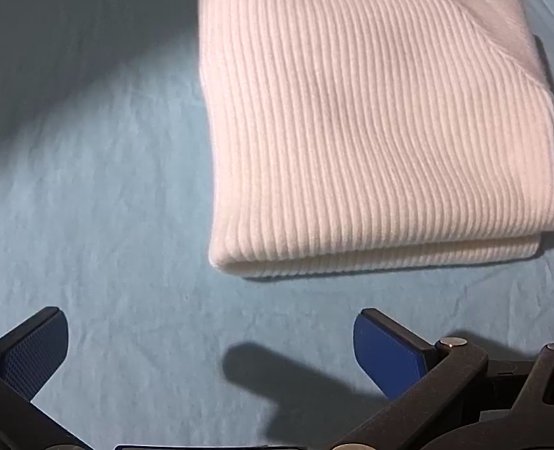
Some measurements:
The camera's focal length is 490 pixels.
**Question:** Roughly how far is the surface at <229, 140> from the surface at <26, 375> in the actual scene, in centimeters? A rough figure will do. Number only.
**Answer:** 15

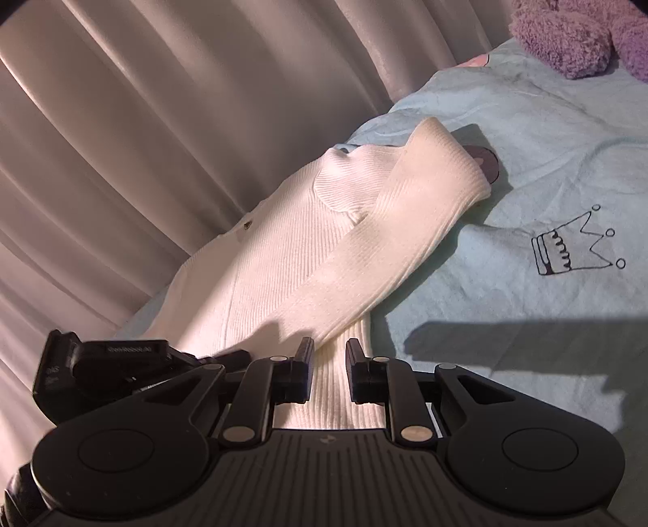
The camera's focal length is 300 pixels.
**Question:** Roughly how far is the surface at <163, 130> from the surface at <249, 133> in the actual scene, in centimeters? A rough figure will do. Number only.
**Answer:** 16

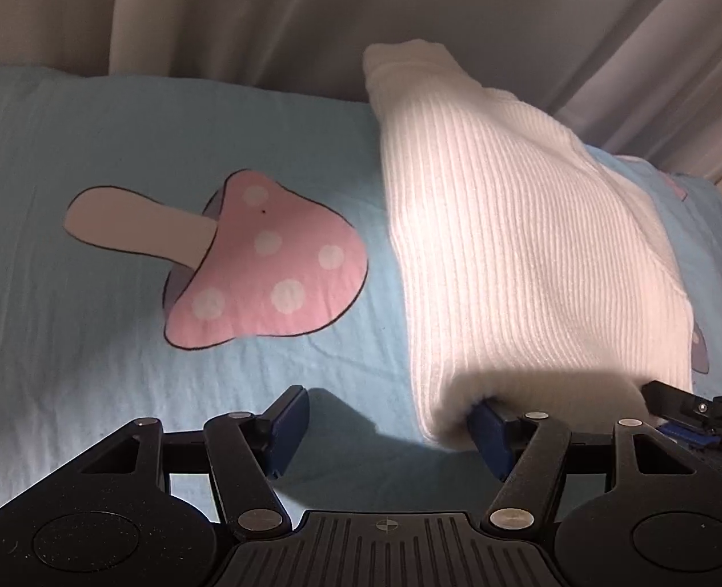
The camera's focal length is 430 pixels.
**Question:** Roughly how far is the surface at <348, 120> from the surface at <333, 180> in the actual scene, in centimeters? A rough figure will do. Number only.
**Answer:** 6

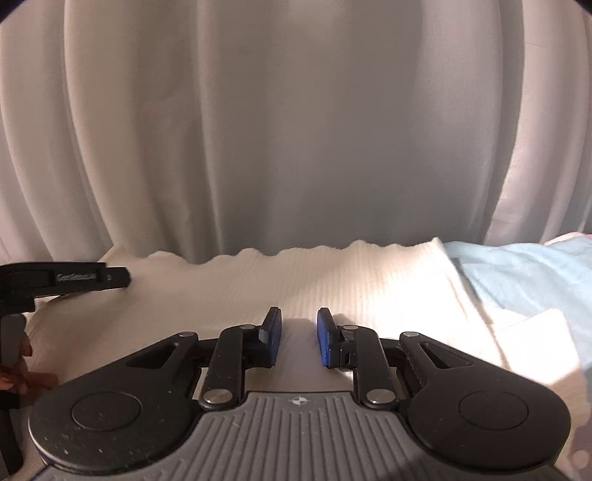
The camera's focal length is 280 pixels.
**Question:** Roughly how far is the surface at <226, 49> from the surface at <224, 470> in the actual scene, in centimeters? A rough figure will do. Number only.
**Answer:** 29

